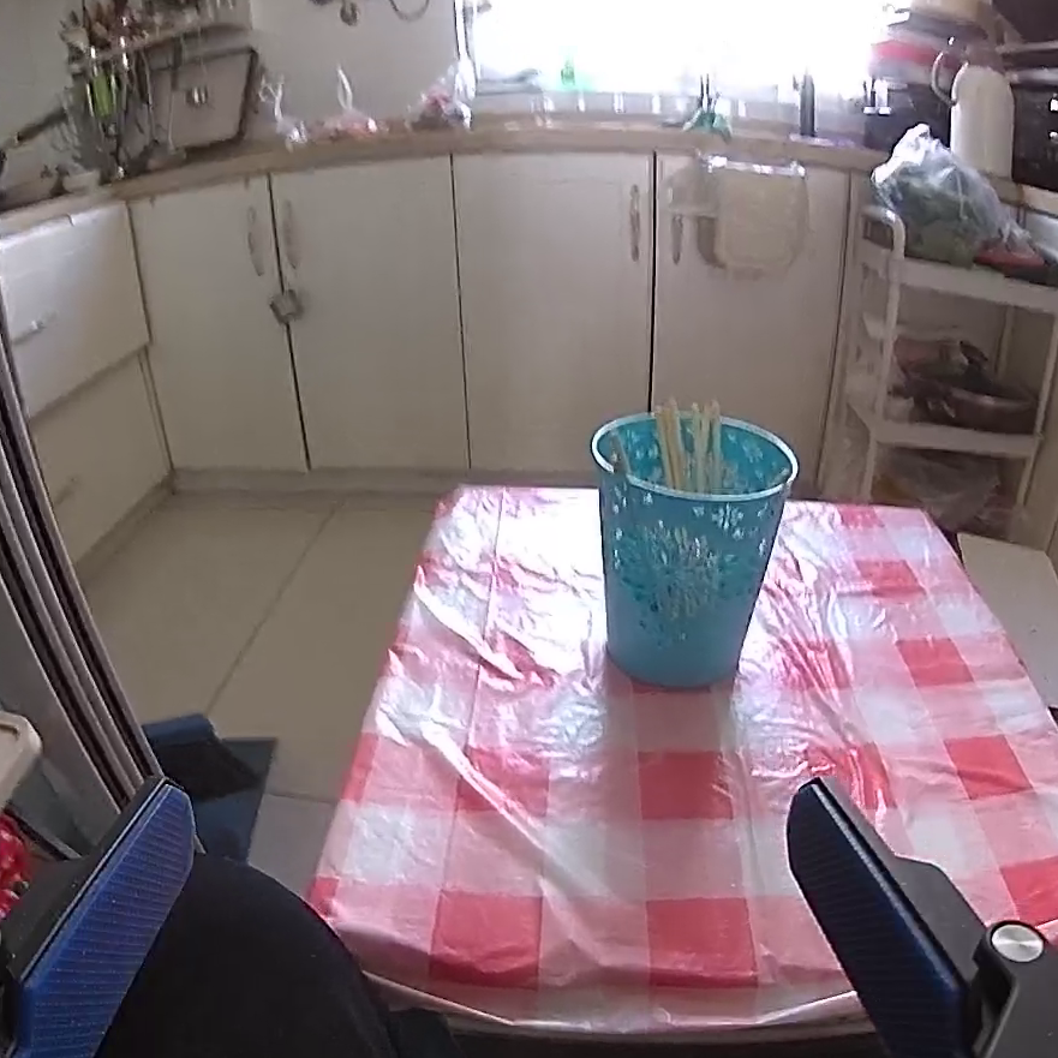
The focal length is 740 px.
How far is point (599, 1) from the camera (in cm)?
146.2
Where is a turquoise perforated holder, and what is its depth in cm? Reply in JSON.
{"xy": [691, 554], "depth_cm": 45.4}
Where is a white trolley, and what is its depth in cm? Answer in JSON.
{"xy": [955, 398], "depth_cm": 112.3}
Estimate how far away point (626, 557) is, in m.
0.486
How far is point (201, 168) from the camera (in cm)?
132.5
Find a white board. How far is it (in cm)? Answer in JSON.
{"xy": [1027, 614], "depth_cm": 79.4}
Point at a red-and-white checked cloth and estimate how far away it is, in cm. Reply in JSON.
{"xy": [685, 794], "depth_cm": 44.0}
